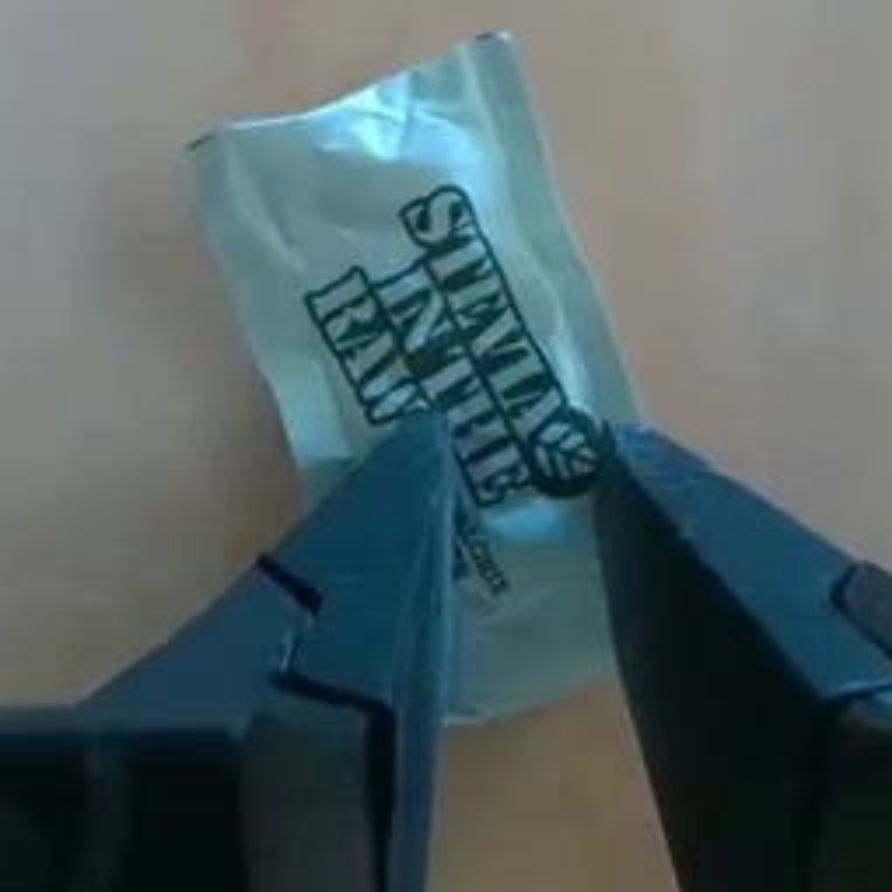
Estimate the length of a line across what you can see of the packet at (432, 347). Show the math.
Actual size ~ 5.6 cm
Endpoints: (346, 98), (553, 697)
Size in pixels = sqrt((553 - 346)**2 + (697 - 98)**2) = 634 px
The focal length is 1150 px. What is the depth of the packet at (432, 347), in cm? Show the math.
Distance from the camera = focal length * actual size / size in pixels = 1150 * 5.6 / 634 = 10.2 cm
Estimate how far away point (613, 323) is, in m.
0.107
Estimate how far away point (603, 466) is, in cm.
10.1
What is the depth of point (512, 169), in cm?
10.5
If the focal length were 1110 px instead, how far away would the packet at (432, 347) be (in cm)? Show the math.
Distance from the camera = focal length * actual size / size in pixels = 1110 * 5.6 / 634 = 9.8 cm
